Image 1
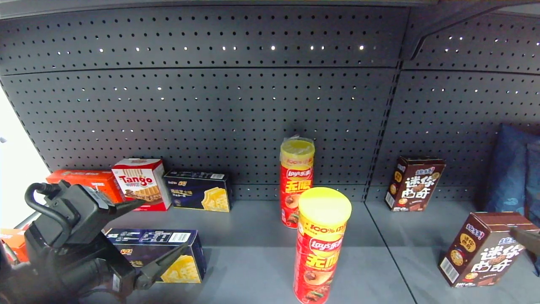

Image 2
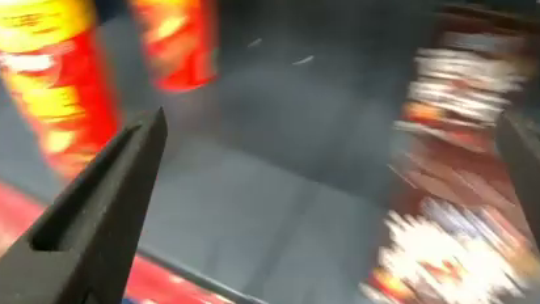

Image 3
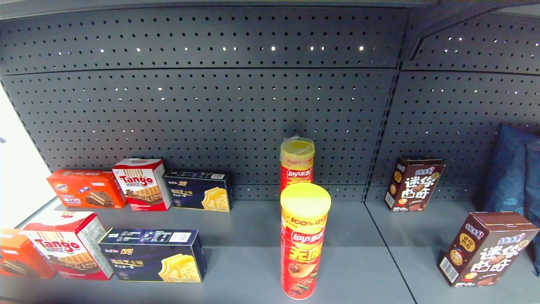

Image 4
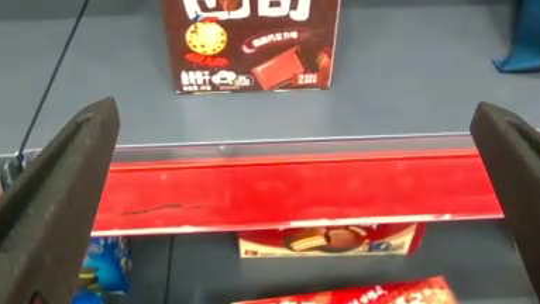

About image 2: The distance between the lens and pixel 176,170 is 16.4 in.
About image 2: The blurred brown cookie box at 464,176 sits 8.9 in from the camera.
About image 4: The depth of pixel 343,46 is 12.4 in.
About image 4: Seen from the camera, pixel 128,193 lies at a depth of 9.5 in.
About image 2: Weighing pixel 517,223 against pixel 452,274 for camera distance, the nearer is pixel 517,223.
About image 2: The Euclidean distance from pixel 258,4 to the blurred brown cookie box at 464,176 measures 14.3 in.
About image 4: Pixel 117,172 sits 9.3 in from the camera.
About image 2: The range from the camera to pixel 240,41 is 21.2 in.
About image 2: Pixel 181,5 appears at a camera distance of 16.7 in.
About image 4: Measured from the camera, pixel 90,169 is 4.1 in away.
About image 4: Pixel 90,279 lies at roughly 23.5 in from the camera.
